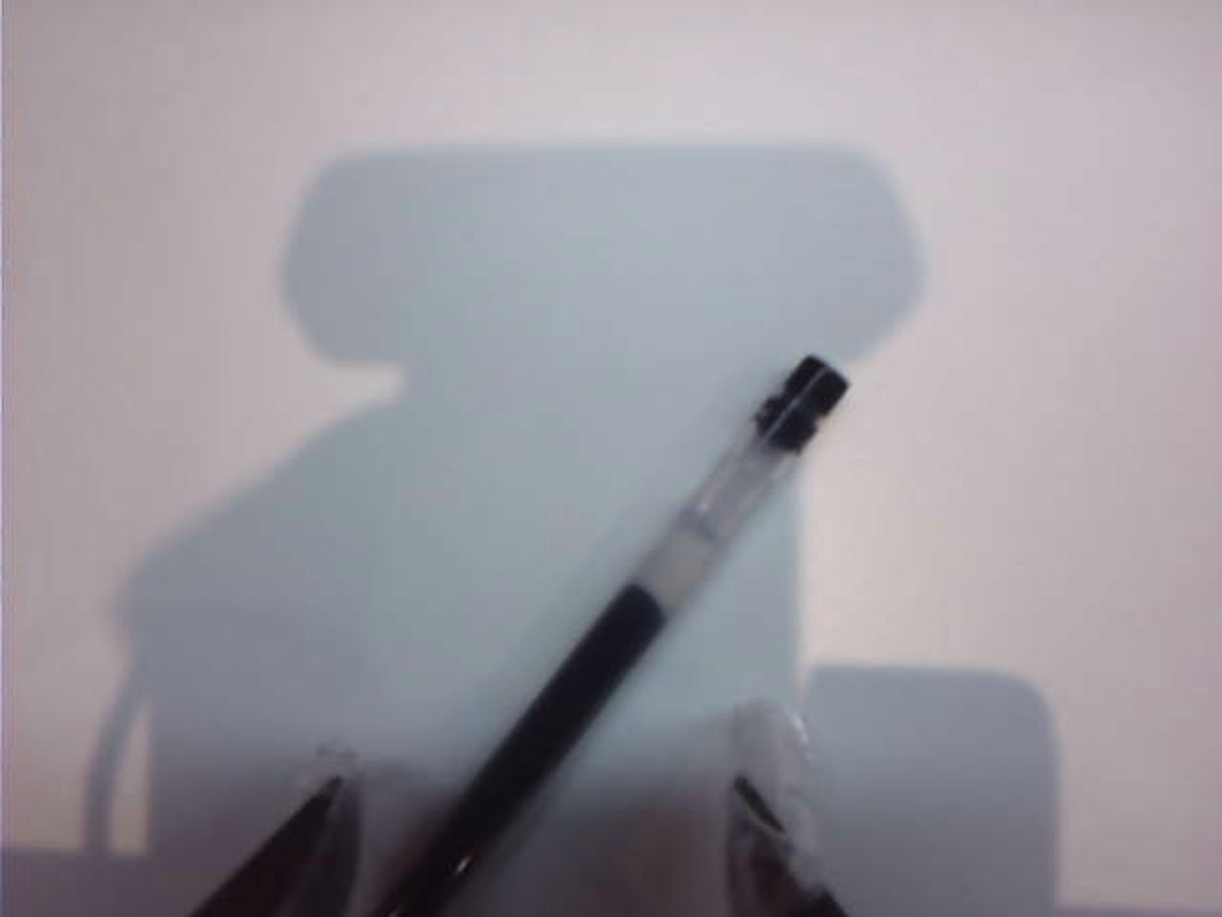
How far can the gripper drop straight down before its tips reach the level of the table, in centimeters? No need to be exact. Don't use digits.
Two centimetres.
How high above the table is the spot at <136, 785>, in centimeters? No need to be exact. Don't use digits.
Zero centimetres.
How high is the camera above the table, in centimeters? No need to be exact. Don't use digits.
Twelve centimetres.
